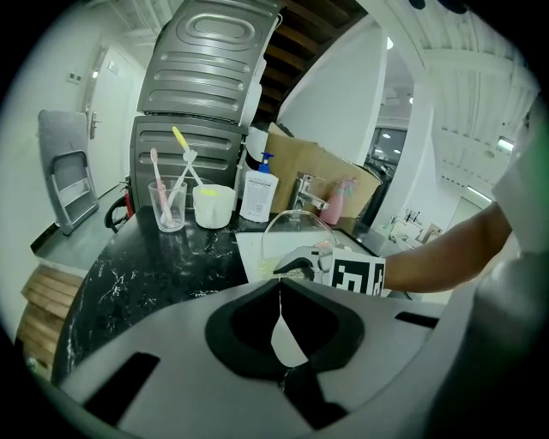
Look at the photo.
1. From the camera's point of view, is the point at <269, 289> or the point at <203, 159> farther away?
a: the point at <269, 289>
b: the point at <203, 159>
b
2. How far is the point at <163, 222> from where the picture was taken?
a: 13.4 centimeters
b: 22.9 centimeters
b
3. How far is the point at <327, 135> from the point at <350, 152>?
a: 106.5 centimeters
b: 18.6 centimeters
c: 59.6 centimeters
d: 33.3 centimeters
d
